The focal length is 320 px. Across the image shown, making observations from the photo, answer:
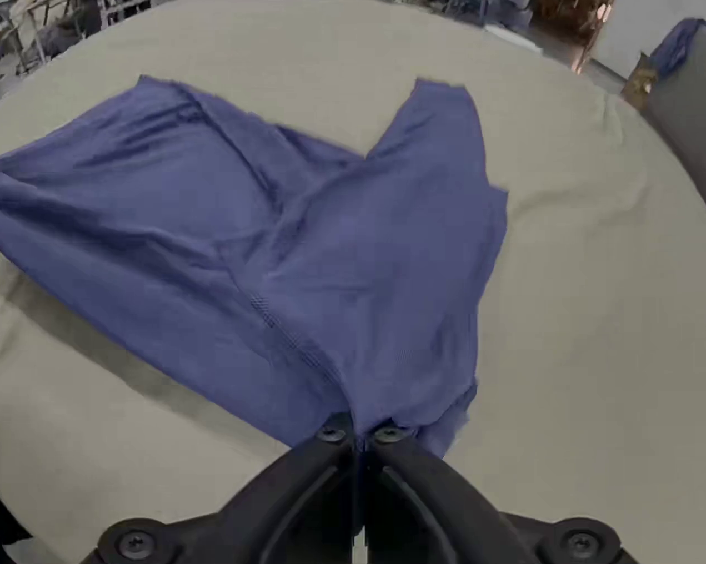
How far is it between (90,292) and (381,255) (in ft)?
0.596

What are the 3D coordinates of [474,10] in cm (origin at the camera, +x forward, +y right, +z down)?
(292.6, 158.8, -357.2)

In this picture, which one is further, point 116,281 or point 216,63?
point 216,63

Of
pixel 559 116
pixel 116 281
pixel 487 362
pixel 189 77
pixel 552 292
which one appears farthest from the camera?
pixel 559 116

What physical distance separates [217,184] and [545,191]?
0.334m

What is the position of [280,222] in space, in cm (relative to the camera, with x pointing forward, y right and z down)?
(18.1, -4.3, -3.5)

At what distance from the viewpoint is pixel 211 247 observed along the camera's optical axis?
0.166m

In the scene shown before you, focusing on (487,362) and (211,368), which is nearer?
(211,368)

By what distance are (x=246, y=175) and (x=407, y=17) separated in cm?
92.5

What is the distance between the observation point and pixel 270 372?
5.49 inches

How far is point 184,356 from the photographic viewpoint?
168 mm

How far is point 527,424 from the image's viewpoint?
0.176 metres

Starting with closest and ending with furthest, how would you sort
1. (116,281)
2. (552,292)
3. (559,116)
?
(116,281) → (552,292) → (559,116)

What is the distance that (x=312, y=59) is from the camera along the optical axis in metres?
0.424

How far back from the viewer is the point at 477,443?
6.64 inches

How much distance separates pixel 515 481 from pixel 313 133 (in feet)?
1.146

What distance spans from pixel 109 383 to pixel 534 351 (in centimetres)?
29.6

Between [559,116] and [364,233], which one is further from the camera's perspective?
[559,116]

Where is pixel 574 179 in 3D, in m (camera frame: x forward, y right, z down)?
(0.337, 0.292, -0.135)

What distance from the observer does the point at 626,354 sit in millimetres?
211

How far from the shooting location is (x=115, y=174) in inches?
7.79

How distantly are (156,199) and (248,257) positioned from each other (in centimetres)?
9.2

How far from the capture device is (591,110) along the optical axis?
0.548 m
